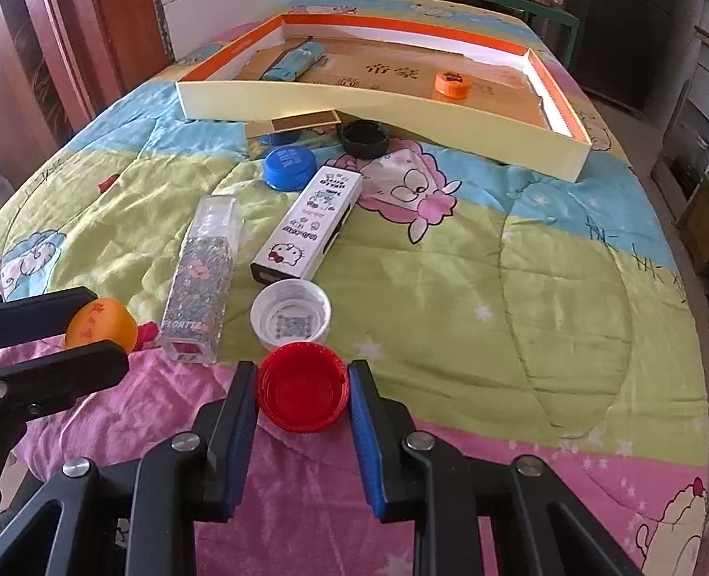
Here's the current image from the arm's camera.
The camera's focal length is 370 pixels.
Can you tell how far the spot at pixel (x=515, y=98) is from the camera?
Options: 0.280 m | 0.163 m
0.280 m
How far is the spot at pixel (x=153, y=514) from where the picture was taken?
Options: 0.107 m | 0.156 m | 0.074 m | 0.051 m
0.051 m
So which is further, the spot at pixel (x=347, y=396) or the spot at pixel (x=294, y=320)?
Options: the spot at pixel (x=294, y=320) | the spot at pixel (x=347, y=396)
the spot at pixel (x=294, y=320)
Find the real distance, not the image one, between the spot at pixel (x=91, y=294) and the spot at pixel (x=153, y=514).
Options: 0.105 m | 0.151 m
0.105 m
